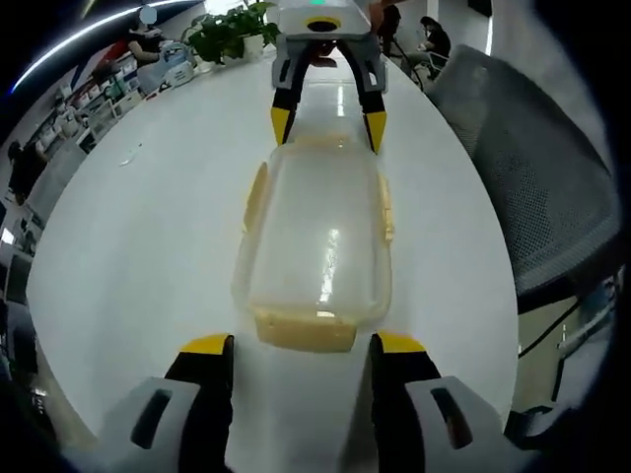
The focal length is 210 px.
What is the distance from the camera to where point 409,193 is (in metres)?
0.18

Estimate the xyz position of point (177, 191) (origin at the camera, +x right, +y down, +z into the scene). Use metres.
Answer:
(-0.157, -0.056, 0.205)

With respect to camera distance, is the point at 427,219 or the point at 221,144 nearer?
the point at 427,219

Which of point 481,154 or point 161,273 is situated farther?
point 481,154

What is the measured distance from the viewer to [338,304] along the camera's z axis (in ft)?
0.44

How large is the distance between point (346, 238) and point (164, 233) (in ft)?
0.59

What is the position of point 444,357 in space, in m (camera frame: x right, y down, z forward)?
(0.095, 0.085, 0.109)

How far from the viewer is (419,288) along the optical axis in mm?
137

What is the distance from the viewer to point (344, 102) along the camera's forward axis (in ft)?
0.92

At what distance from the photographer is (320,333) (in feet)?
0.38

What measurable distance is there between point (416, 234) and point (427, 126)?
8.01 inches

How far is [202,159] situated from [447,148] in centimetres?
32.4

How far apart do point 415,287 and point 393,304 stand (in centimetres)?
2.2

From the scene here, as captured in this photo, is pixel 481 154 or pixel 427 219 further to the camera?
pixel 481 154

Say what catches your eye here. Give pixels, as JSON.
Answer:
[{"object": "chair", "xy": [538, 198]}]

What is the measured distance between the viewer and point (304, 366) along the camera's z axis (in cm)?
11.8

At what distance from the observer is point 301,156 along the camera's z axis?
0.21 m

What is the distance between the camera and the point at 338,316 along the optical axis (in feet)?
0.42
